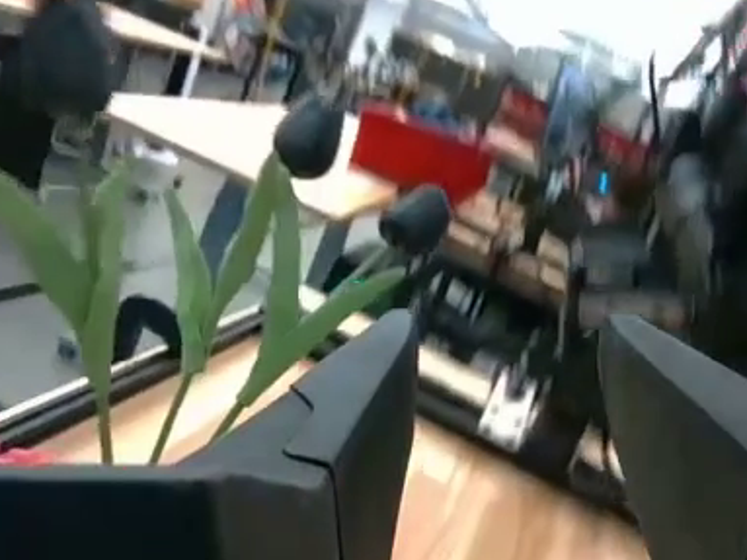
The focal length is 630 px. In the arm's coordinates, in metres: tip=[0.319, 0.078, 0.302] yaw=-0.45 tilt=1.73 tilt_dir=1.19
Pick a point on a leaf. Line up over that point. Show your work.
Leaf: at (192, 266)
Going straight down, the gripper lands: below the image
Offset right in the image ≈ -0.123 m
Offset up in the image ≈ 0.211 m
Image right, in the arm's axes = (cos(yaw), sin(yaw)) = (cos(-0.45), sin(-0.45)) = (0.900, -0.435)
Image up, in the arm's axes = (-sin(yaw), cos(yaw)) = (0.435, 0.900)
Move = offset right × image right + offset up × image up = -0.123 × (0.900, -0.435) + 0.211 × (0.435, 0.900) = (-0.019, 0.243) m
New position = tip + move = (0.319, 0.078) + (-0.019, 0.243) = (0.300, 0.321) m
Distance to move = √((-0.019)² + 0.243²) = 0.244 m
Lined up already (within 0.02 m)? 0.244 ≥ 0.02, so no
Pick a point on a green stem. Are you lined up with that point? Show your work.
Green stem: at (188, 377)
Going straight down, the gripper lands: below the image
Offset right in the image ≈ -0.100 m
Offset up in the image ≈ 0.188 m
Image right, in the arm's axes = (cos(yaw), sin(yaw)) = (cos(-0.45), sin(-0.45)) = (0.900, -0.435)
Image up, in the arm's axes = (-sin(yaw), cos(yaw)) = (0.435, 0.900)
Move = offset right × image right + offset up × image up = -0.100 × (0.900, -0.435) + 0.188 × (0.435, 0.900) = (-0.008, 0.213) m
New position = tip + move = (0.319, 0.078) + (-0.008, 0.213) = (0.311, 0.291) m
Distance to move = √((-0.008)² + 0.213²) = 0.213 m
Lined up (within 0.02 m)? 0.213 ≥ 0.02, so no
